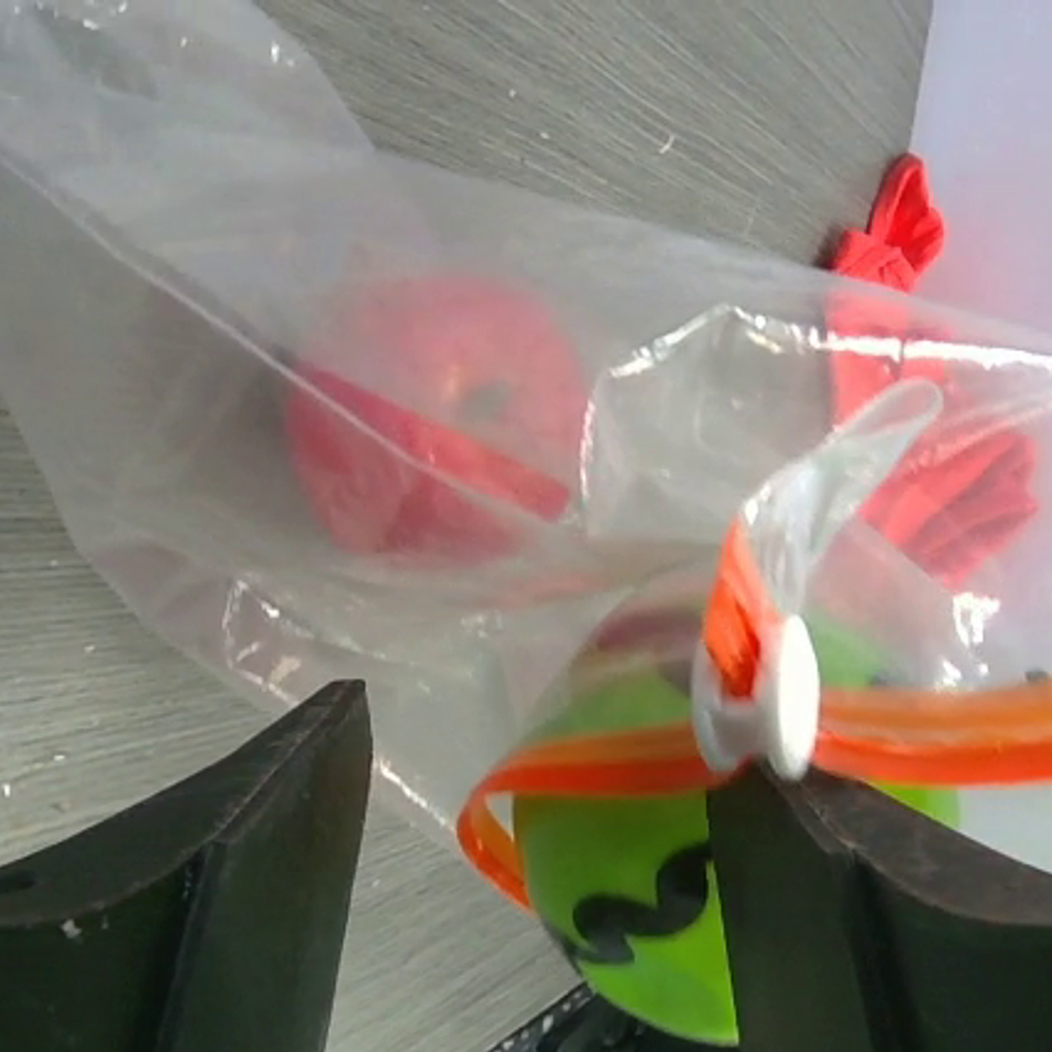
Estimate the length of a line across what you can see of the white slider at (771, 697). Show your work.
True span ≈ 1.5 cm
Opposite edges: (692, 697), (818, 697)
Span in pixels = 818 - 692 = 126 px
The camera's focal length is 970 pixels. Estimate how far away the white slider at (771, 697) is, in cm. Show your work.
Distance = focal length × true span / span in pixels = 970 × 1.5 / 126 = 11.5 cm
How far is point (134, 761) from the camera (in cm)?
25.0
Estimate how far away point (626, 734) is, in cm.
12.9
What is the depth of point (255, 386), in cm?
24.4
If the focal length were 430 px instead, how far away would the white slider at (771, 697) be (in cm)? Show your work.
Distance = focal length × true span / span in pixels = 430 × 1.5 / 126 = 5.1 cm
